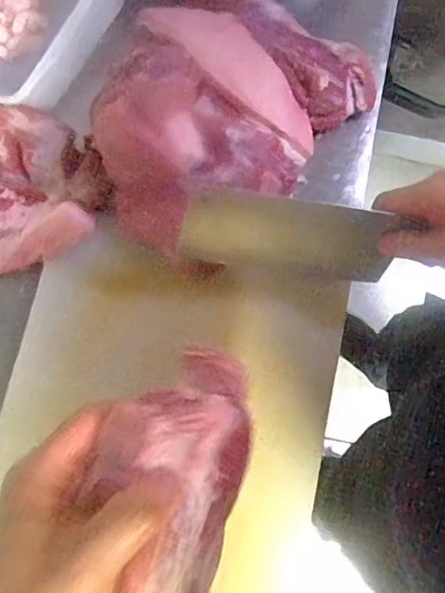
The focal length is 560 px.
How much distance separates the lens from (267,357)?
524mm

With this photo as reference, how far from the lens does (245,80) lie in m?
0.497

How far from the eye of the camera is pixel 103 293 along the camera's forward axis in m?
0.541

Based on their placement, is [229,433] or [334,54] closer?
[229,433]

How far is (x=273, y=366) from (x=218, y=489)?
0.235 metres

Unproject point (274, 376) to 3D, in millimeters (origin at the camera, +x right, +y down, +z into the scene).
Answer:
(49, 73, 524)

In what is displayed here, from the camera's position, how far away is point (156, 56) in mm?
487

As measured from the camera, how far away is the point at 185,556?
0.963 feet

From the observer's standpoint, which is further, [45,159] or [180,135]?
[45,159]

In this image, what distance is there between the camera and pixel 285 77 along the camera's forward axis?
514 millimetres

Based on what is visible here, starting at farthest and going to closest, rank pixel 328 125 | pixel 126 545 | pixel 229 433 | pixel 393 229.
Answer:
pixel 328 125 > pixel 393 229 > pixel 229 433 > pixel 126 545

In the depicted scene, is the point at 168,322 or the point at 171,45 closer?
the point at 171,45

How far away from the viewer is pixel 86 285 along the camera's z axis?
53.5cm

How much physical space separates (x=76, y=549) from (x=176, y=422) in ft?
0.218

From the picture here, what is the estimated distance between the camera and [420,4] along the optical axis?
673 mm

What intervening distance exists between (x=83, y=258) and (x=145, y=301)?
0.072 metres

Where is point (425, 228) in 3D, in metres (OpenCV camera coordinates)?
(0.149, -0.050, 0.398)

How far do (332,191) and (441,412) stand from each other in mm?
228

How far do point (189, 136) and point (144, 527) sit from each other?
307 millimetres

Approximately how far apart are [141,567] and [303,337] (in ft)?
0.925

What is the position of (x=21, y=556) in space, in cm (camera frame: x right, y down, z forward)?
(-8.4, 10.9, 25.5)

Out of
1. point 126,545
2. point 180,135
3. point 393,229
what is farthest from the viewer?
point 180,135

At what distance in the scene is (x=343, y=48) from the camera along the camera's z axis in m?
0.544
